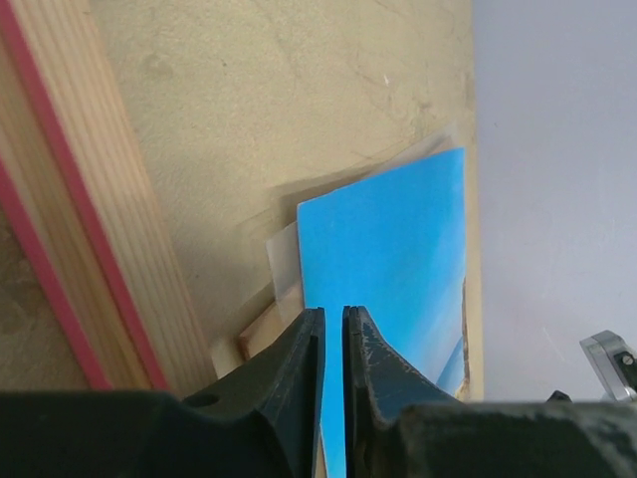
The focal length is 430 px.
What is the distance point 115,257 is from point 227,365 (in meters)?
0.068

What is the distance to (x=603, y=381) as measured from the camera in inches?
10.32

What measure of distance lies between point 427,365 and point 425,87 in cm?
22.2

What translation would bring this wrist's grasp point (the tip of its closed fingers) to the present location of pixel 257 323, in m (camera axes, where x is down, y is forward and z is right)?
(0.004, 0.010, -0.028)

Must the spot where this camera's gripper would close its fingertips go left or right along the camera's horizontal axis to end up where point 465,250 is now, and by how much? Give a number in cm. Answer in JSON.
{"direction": "right", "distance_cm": 15.1}

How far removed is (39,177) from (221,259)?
0.206 ft

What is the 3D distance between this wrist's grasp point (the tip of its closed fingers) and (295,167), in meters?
0.067

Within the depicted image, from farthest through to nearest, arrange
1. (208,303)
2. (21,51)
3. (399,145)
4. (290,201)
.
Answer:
(399,145) → (290,201) → (208,303) → (21,51)

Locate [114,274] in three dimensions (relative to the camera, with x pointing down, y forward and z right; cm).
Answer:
(0.8, 9.5, -4.3)

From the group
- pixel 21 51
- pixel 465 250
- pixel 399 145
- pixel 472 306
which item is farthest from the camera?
pixel 472 306

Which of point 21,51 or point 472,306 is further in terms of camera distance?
point 472,306

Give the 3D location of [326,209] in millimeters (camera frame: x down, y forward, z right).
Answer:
(-13, 193, 4)

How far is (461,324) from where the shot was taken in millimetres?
449

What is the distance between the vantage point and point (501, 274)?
58.2 cm

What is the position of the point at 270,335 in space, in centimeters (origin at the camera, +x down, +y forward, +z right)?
(3.6, 16.2, -1.8)

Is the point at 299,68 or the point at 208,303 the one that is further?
the point at 299,68

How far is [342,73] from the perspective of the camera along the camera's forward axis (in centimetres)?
21.5

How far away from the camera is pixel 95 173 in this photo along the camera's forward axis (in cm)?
8.9

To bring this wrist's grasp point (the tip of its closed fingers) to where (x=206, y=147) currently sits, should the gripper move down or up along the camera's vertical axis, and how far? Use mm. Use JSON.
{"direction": "up", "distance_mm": 55}

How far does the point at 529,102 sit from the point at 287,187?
0.455 meters

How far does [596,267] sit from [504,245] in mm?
118

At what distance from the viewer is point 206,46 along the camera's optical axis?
0.138 metres

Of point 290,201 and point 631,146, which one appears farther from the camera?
point 631,146

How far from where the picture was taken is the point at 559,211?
0.524 m

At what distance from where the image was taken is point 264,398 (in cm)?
7.2

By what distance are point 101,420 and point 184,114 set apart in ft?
0.370

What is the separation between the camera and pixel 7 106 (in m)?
0.086
